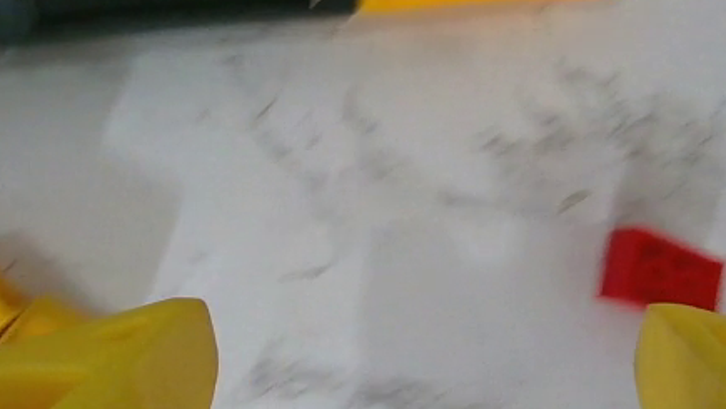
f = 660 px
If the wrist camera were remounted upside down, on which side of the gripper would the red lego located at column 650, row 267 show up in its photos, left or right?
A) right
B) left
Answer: B
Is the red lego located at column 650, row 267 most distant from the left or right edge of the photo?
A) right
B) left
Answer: B
